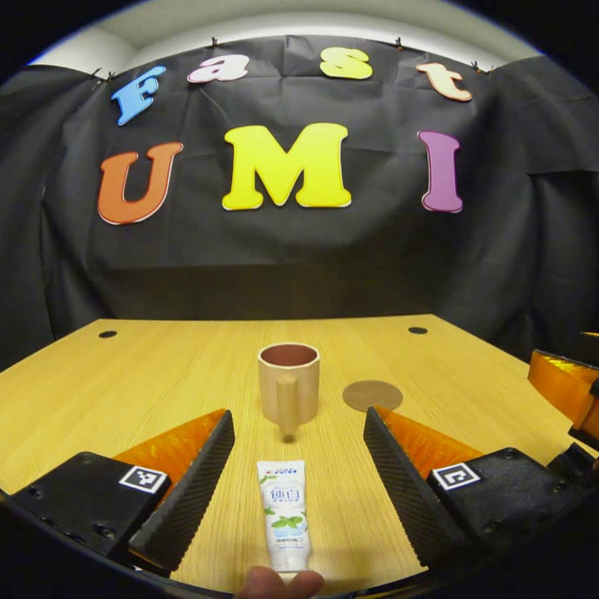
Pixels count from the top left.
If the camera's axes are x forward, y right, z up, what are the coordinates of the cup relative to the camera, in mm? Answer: (253, -20, -109)
